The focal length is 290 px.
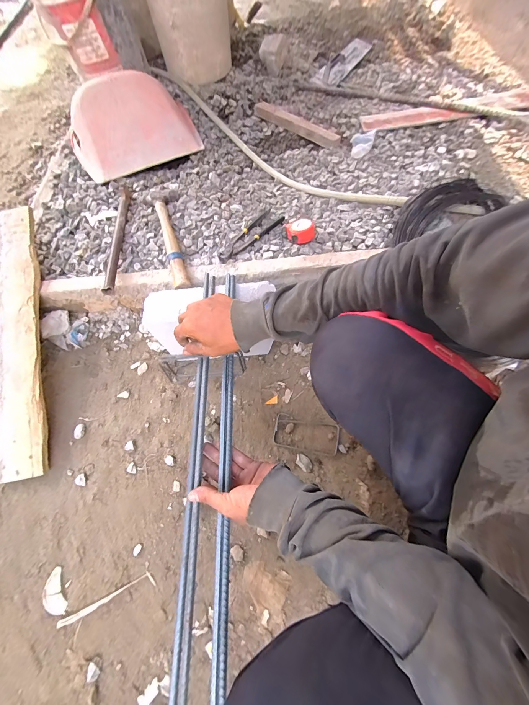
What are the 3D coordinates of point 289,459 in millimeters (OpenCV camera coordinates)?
(54, 236, 630)

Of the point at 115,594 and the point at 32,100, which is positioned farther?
the point at 32,100

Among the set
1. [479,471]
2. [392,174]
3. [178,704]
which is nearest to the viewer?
[479,471]

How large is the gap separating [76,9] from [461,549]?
1.67 metres

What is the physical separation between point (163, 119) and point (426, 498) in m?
1.31

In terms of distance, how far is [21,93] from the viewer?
5.207 feet

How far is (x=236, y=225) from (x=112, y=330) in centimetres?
45.1

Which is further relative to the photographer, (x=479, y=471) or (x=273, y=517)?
(x=273, y=517)

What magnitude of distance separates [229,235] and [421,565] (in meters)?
0.77

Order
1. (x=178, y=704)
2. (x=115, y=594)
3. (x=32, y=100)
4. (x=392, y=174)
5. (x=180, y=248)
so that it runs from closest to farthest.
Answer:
(x=178, y=704)
(x=115, y=594)
(x=180, y=248)
(x=392, y=174)
(x=32, y=100)

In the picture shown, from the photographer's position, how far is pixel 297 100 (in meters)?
1.20

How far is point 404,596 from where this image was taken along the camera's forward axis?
26.4cm

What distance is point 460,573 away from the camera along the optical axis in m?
0.27

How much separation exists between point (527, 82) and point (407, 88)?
0.42 m

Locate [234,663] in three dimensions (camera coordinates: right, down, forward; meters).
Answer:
(-0.051, 0.533, 0.490)

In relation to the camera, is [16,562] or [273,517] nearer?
[273,517]

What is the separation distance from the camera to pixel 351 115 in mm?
1083

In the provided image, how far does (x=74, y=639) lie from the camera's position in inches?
20.46

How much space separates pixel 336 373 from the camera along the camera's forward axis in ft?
0.97

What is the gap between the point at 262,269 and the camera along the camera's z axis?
71.6cm

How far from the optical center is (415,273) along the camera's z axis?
1.022 feet

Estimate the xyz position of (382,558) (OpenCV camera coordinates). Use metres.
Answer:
(0.118, 0.205, 0.284)

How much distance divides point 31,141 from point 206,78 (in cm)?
89.3
